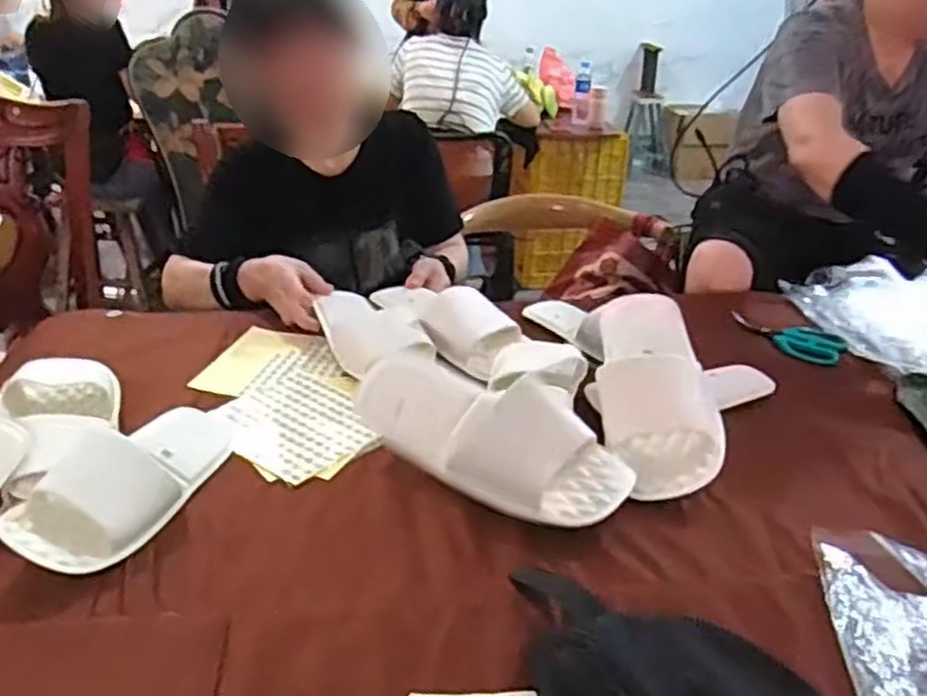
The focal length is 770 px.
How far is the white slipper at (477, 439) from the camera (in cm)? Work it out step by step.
Opposite edges: (371, 366), (624, 501)
Actual size parallel to the image plane ≈ 27.3 cm
Size in pixels = sqrt((624 - 371)^2 + (501 - 366)^2) = 287 px
Depth = focal length * actual size / size in pixels = 770 * 27.3 / 287 = 73.2 cm
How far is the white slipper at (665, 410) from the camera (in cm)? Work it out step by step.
Opposite edges: (612, 300), (689, 494)
Actual size parallel to the image plane ≈ 22.3 cm
Size in pixels = sqrt((689 - 612)^2 + (494 - 300)^2) = 209 px
Depth = focal length * actual size / size in pixels = 770 * 22.3 / 209 = 82.2 cm
